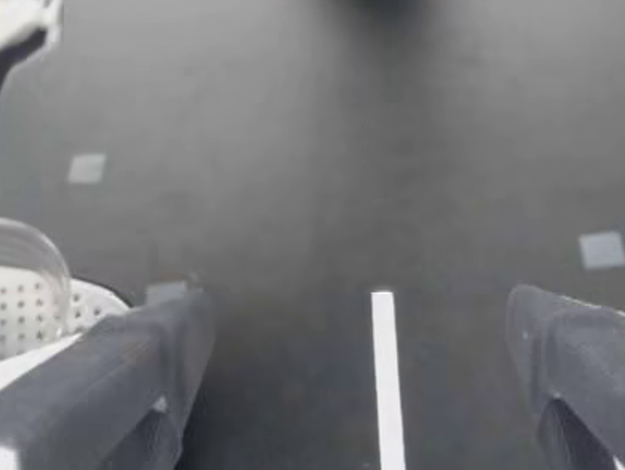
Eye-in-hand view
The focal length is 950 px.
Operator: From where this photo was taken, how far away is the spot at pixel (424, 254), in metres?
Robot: I'd estimate 0.459 m.
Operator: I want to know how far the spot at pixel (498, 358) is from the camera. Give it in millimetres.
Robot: Estimated at 421 mm.
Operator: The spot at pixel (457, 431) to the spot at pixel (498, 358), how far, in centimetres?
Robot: Best guess: 4.0 cm.
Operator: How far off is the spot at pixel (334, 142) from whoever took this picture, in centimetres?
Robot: It's roughly 51.0 cm from the lens.
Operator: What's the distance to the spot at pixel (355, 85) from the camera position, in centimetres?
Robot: 53.1 cm.
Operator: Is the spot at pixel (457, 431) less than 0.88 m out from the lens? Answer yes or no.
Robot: yes
